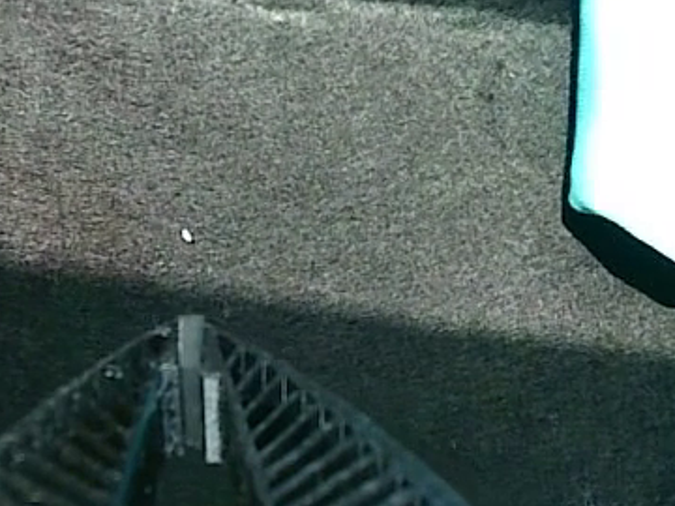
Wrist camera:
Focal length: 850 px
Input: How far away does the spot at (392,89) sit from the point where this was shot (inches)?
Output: 8.4
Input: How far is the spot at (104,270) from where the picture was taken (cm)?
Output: 21.9
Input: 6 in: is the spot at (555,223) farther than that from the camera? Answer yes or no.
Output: yes
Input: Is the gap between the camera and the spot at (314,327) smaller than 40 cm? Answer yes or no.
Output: yes
